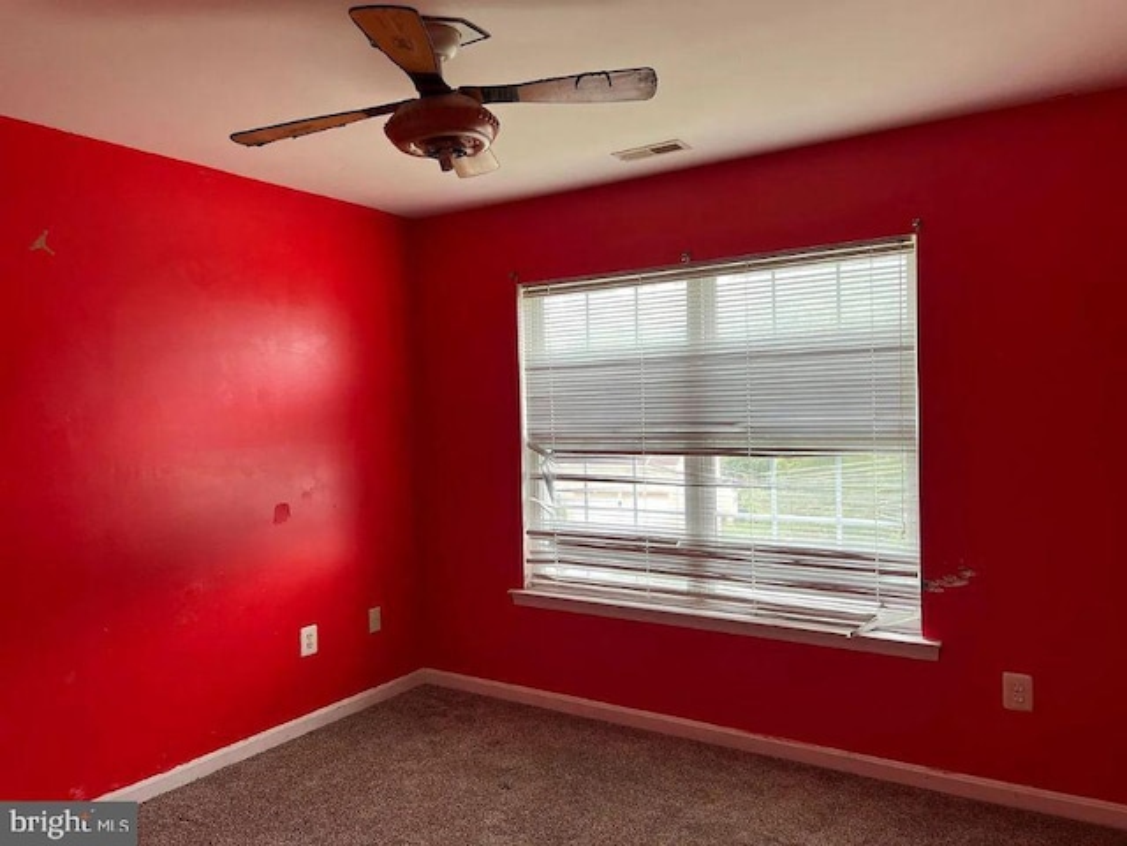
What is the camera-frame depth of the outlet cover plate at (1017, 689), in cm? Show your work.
Edges: (1017, 672), (1017, 711)
Real size across the view ≈ 12.7 cm
Size in pixels = 711 - 672 = 39 px
Focal length ≈ 780 px
Distance from the camera = focal length · real size / size in pixels = 780 · 12.7 / 39 = 254.0 cm
